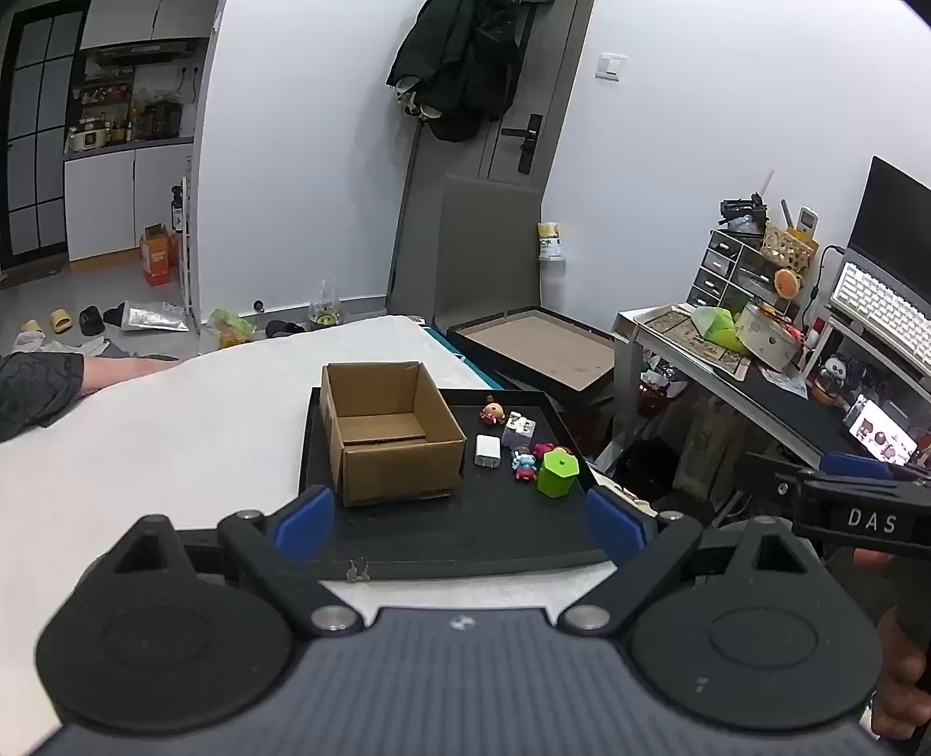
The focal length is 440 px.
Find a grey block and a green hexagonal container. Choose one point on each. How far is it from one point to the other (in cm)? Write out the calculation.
Grey block: pixel (518, 429), depth ~ 69.3 cm
Green hexagonal container: pixel (557, 474), depth ~ 60.7 cm
Offset in the image plane ~ 7.5 cm
Depth offset = 69.3 - 60.7 = 8.6 cm
Distance = sqrt(offset in the image plane**2 + depth offset**2) = sqrt(7.5**2 + 8.6**2) = 11.4 cm
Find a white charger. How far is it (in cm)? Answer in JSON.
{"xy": [487, 451], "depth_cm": 66.7}
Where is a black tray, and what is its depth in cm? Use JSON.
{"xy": [466, 541], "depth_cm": 53.9}
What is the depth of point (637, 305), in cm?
114.4
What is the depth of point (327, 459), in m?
0.613
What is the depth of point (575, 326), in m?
1.254
